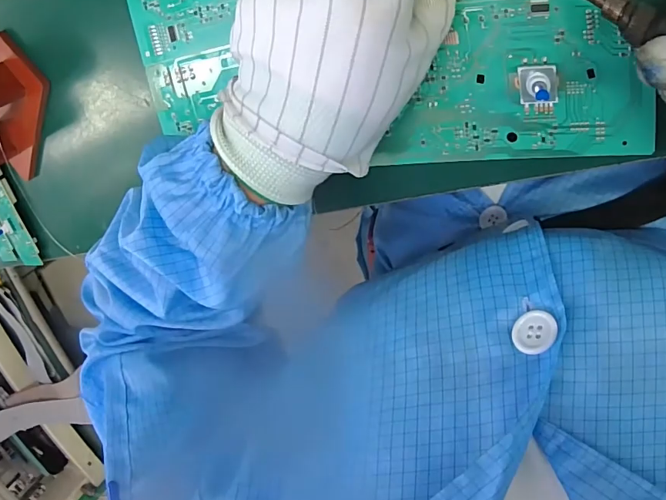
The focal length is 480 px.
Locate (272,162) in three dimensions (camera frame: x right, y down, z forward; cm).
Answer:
(-2.6, -3.7, 19.7)

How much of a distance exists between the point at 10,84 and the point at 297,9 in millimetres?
370

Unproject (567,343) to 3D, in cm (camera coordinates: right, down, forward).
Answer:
(9.8, 4.1, 18.0)

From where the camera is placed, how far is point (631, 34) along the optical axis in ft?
0.48

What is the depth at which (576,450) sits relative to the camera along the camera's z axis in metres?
0.16

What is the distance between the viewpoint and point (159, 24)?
25.3 cm

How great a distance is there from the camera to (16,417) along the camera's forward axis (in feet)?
2.95

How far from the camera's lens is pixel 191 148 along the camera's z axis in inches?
8.47

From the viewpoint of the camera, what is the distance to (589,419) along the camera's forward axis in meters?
0.17

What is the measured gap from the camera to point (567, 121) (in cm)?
21.1

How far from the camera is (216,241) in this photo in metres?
0.21

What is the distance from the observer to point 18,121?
15.66 inches

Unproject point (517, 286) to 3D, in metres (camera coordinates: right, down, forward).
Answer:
(0.083, 0.017, 0.203)
